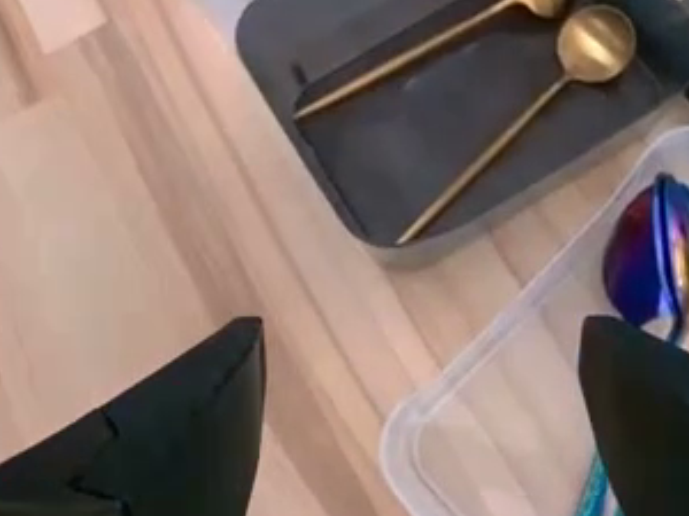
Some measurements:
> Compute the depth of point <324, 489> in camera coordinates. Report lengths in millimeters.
367 mm
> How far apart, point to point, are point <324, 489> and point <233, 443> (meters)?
0.295 m
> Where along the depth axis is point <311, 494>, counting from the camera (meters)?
0.367 m
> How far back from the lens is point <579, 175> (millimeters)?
390 mm
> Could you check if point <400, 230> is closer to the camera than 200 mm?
No
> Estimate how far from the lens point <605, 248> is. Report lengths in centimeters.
36.2 cm
